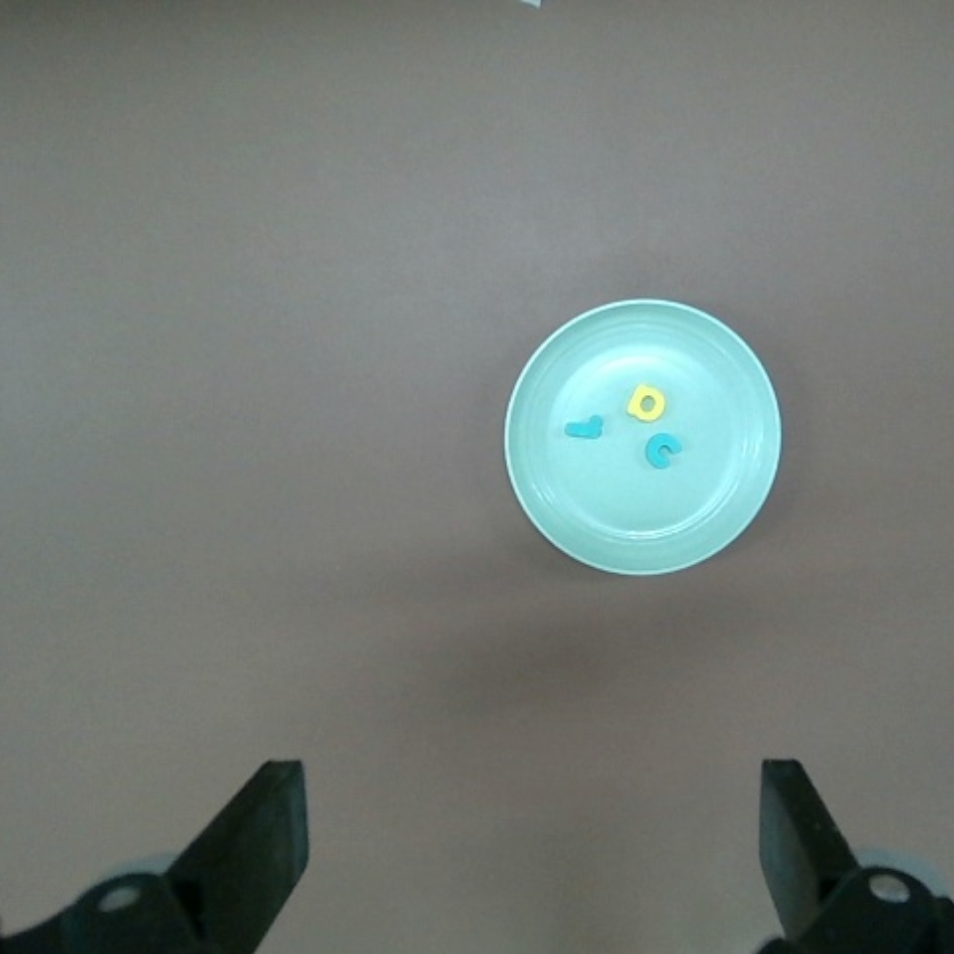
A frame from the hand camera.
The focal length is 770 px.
Question: Depth of the green plate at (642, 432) from the viewer (centimeters)? Tell me briefly.
Answer: Maybe 56.8 cm.

Question: Distance and direction, both horizontal and vertical, from the gripper's aim to the green plate (centimeters)? Tell me briefly.
Answer: Shift it 5.3 cm to the right and 6.6 cm up.

